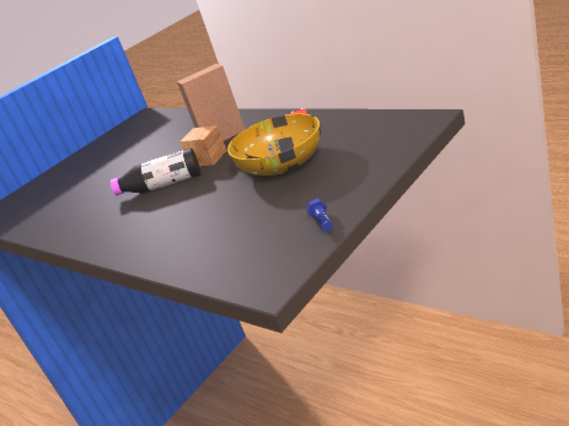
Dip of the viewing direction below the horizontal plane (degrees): 29 deg
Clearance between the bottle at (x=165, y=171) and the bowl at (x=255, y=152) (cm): 7.4 cm
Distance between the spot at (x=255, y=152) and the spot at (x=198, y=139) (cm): 10.9 cm
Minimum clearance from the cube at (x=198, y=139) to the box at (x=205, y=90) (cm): 1.5 cm
